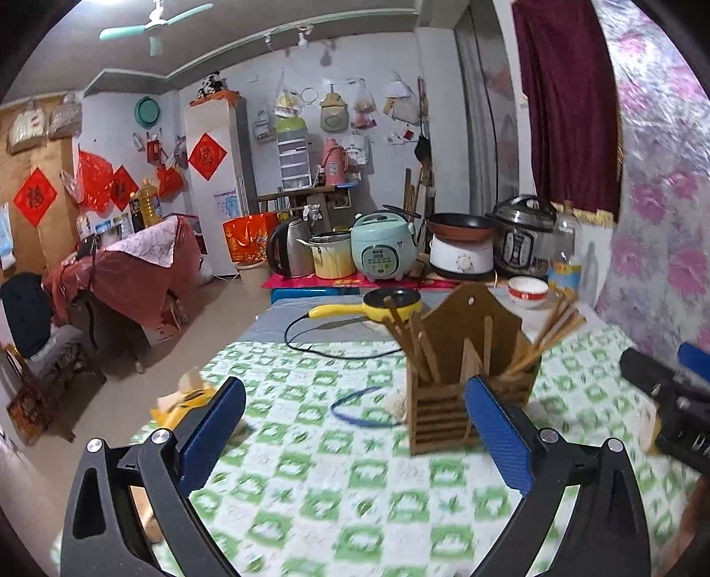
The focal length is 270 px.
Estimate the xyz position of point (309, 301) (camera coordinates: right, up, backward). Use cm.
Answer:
(-14.6, 0.2, -85.4)

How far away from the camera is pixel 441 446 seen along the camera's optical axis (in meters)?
0.289

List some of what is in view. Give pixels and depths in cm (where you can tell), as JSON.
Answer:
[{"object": "yellow electric pan", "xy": [375, 311]}, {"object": "yellow tissue box", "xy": [187, 400], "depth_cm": 29.9}, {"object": "blue band", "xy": [355, 409]}, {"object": "green-and-white checked tablecloth", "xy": [355, 480], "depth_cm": 26.9}, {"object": "wooden slatted utensil holder", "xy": [448, 413], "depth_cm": 26.8}]

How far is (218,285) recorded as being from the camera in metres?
2.352

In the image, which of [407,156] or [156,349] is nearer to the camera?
[156,349]

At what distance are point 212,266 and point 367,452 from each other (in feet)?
8.687

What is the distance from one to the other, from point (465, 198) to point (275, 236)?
1.717m

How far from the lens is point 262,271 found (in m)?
1.899

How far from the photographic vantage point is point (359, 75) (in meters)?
1.743

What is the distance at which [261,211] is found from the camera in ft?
7.487

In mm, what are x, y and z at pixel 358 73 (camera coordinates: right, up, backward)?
(16, 1960, -1739)

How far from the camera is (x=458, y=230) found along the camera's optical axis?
75.1cm

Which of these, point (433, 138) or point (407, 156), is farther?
point (407, 156)

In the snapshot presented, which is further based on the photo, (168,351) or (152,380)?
(168,351)

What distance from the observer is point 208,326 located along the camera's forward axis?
169.2 cm

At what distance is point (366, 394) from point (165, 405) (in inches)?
11.97

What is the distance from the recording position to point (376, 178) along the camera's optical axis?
2193mm

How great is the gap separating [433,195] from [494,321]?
2.065 meters
